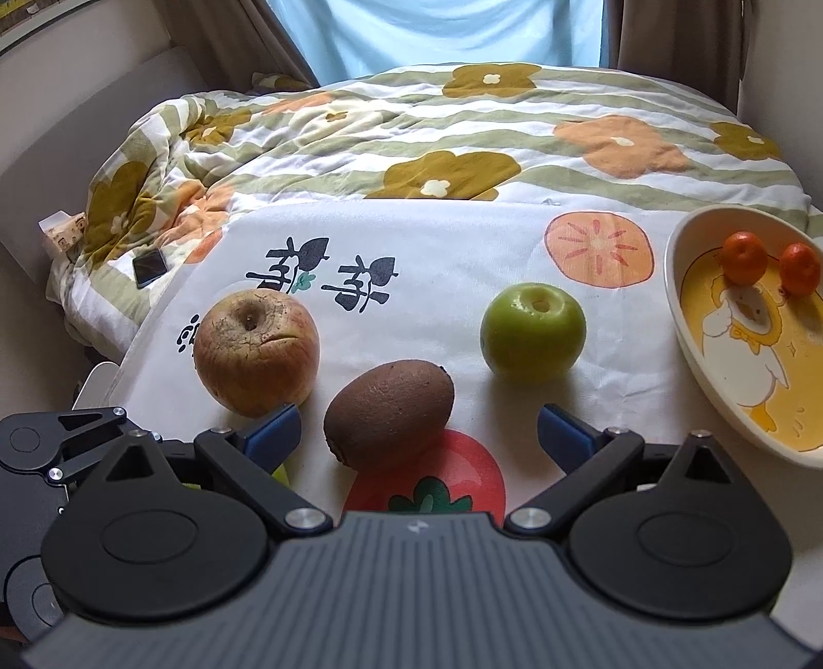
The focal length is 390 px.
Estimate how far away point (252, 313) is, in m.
0.190
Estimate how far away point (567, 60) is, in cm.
116.0
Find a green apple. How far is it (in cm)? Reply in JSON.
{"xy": [533, 328], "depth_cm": 16.9}
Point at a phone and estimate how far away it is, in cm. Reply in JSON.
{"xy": [149, 265], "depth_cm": 70.3}
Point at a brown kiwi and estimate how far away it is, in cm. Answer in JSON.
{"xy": [395, 407], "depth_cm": 17.0}
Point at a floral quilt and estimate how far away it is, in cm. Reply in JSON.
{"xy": [572, 138], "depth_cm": 67.9}
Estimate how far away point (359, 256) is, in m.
0.286
